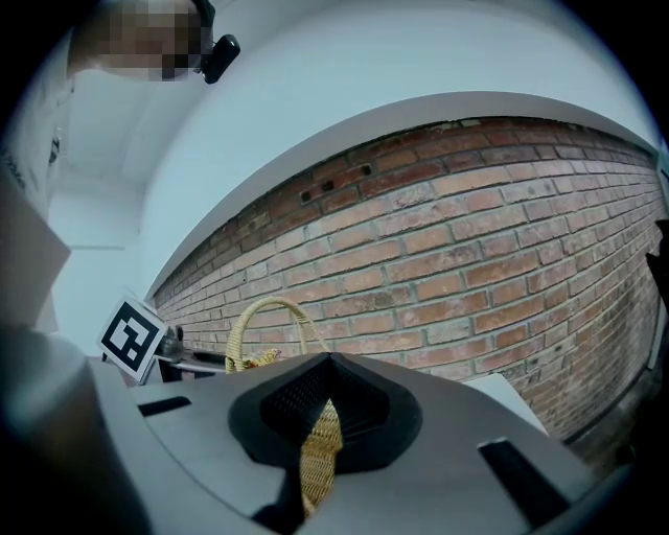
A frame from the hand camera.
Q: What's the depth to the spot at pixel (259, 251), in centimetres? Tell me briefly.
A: The depth of the spot at pixel (259, 251) is 53.7cm.
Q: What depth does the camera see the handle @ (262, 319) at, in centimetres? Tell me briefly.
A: The handle @ (262, 319) has a depth from the camera of 53.9cm.
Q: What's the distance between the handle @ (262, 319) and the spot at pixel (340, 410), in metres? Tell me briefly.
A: As the crow flies, the handle @ (262, 319) to the spot at pixel (340, 410) is 0.523m.
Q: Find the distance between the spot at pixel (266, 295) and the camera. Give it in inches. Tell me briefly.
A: The spot at pixel (266, 295) is at a depth of 20.9in.
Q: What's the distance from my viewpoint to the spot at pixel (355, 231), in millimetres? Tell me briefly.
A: The spot at pixel (355, 231) is at a depth of 409mm.
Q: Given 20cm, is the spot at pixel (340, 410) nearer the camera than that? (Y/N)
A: Y.
